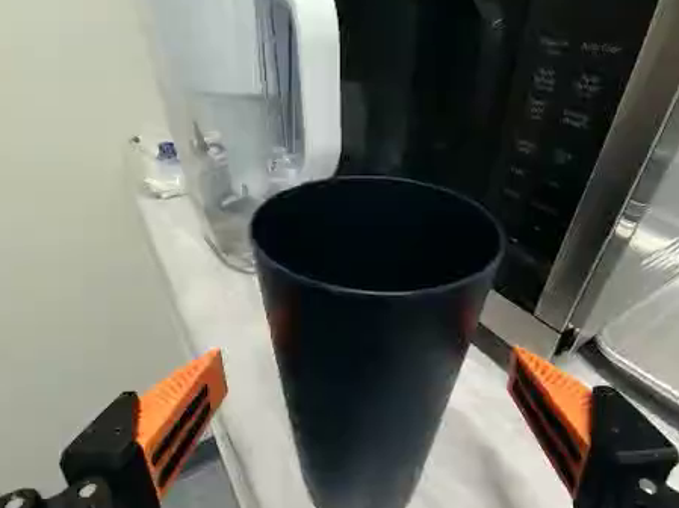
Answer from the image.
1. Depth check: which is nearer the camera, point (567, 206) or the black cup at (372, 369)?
the black cup at (372, 369)
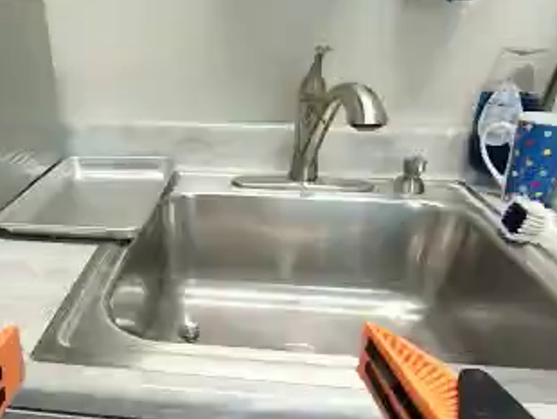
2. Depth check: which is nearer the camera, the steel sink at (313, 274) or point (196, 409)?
point (196, 409)
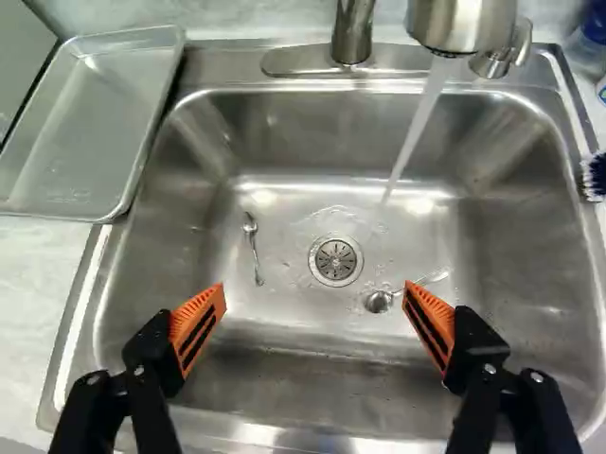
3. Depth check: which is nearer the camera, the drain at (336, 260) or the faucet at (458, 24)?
the faucet
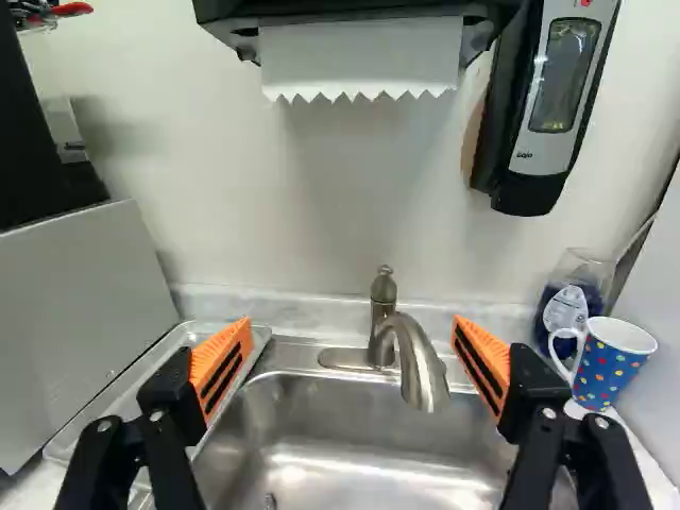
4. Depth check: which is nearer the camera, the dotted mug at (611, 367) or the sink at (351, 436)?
the dotted mug
